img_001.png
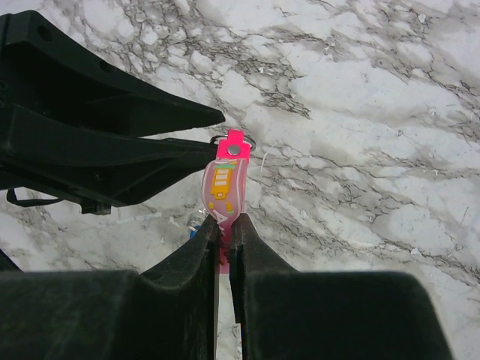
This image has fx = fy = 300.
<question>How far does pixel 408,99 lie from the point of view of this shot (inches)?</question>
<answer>13.5</answer>
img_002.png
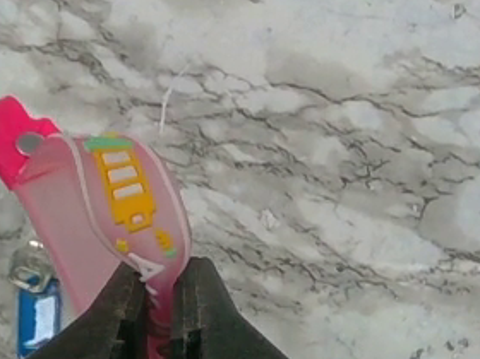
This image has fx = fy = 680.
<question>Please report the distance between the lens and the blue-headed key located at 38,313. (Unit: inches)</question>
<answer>13.5</answer>
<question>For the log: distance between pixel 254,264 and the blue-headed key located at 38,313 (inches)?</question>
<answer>4.5</answer>
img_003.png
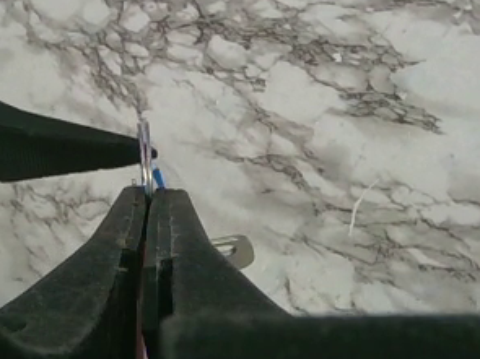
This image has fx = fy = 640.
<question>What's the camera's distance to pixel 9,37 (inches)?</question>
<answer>21.5</answer>
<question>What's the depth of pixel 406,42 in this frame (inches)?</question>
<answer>17.6</answer>
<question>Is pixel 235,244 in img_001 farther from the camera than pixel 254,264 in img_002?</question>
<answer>no</answer>
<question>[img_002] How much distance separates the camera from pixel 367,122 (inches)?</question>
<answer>13.8</answer>
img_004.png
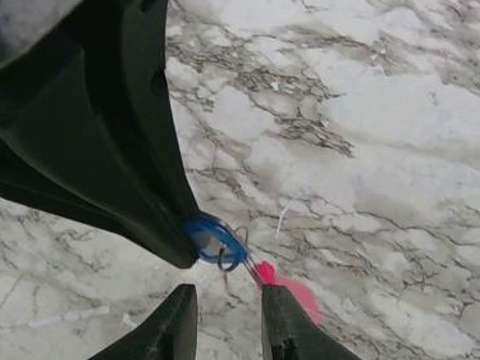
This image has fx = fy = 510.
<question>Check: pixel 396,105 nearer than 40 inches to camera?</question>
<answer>yes</answer>
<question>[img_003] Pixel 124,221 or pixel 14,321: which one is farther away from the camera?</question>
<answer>pixel 124,221</answer>
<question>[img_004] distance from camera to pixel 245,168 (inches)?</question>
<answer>15.8</answer>
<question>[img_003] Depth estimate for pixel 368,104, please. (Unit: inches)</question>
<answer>17.0</answer>
